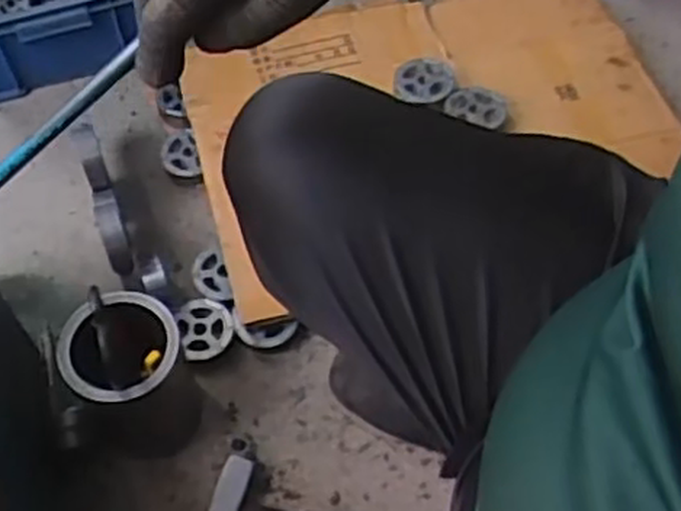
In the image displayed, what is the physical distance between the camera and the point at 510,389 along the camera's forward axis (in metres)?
0.47

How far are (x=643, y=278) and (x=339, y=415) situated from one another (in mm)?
610

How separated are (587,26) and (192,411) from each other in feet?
2.63

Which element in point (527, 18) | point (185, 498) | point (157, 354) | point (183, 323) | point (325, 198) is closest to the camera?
point (325, 198)

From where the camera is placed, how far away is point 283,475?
0.94 m

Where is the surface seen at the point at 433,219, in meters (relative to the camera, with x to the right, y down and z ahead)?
(0.062, -0.024, 0.571)

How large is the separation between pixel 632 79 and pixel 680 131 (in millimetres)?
104

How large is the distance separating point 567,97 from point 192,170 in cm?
52.1

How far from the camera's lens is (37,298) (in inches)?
40.94

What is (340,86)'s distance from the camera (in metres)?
0.59

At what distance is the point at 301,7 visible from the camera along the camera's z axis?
399mm

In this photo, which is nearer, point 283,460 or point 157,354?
point 157,354

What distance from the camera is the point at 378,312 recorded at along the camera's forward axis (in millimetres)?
570

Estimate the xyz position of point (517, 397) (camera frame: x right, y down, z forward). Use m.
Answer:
(0.095, 0.076, 0.458)

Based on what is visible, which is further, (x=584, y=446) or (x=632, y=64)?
(x=632, y=64)

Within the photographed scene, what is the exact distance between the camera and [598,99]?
1165mm

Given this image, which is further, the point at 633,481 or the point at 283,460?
the point at 283,460

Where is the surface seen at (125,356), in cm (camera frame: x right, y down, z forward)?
(-20.9, 9.8, 81.2)

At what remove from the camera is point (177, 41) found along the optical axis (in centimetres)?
41.1

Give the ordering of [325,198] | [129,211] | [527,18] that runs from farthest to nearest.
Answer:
[527,18]
[129,211]
[325,198]

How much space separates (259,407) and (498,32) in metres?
0.66

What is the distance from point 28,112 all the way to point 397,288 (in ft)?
2.94

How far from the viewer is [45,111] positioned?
50.45 inches
